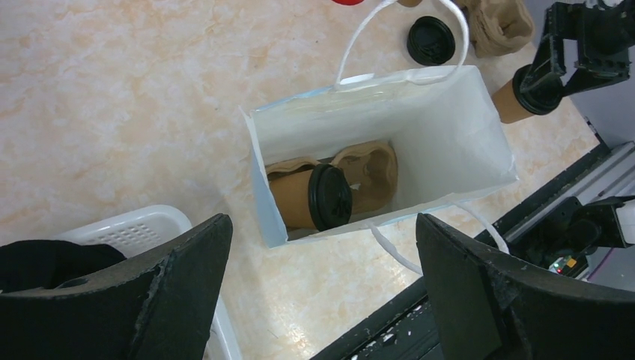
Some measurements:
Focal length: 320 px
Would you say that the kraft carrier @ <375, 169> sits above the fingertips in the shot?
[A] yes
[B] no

[A]

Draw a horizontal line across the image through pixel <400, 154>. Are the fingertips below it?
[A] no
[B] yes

[B]

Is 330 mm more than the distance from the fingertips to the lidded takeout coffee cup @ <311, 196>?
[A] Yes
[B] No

[A]

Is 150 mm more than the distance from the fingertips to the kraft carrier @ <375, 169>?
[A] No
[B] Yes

[A]

